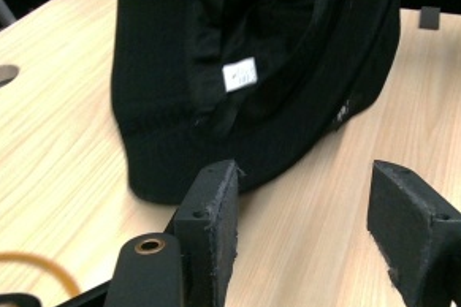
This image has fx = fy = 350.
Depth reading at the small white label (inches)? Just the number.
12.4
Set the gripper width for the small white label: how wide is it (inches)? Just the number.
1.2
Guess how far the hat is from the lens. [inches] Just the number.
12.6
